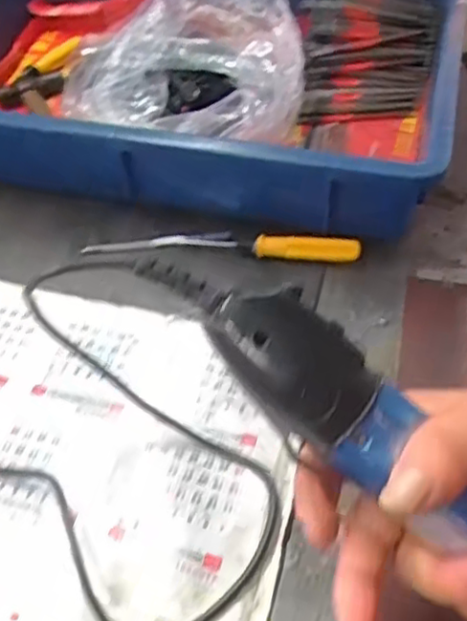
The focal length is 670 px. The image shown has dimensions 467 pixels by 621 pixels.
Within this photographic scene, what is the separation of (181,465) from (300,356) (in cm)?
15.6

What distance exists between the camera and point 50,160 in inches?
19.33

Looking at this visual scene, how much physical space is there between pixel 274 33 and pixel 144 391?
32.3 cm

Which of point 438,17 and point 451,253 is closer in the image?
point 451,253

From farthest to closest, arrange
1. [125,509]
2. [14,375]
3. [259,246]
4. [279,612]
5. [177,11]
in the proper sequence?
1. [177,11]
2. [259,246]
3. [14,375]
4. [125,509]
5. [279,612]

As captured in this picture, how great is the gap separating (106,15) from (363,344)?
47.6 centimetres

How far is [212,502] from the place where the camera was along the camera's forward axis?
1.188ft

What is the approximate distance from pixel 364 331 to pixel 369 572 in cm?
19.9

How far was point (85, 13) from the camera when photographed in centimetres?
69.5

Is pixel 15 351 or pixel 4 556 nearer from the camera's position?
pixel 4 556

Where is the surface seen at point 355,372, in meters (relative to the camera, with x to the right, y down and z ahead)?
(0.045, 0.023, 0.251)

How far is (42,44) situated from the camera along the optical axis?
683mm

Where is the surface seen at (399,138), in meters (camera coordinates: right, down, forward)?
(0.137, -0.143, 0.559)

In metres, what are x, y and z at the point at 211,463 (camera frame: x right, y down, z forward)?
(-0.012, 0.086, 0.377)

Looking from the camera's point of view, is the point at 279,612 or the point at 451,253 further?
the point at 451,253

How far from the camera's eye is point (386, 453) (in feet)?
0.802

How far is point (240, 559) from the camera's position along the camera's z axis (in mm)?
341

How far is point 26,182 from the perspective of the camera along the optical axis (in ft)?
1.695

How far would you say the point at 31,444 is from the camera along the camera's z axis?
1.279ft

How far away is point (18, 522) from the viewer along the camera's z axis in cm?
36.1

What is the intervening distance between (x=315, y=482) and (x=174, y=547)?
0.117 meters

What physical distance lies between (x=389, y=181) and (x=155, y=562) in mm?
260

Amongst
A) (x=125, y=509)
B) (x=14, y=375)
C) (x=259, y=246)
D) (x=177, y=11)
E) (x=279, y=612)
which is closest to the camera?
(x=279, y=612)
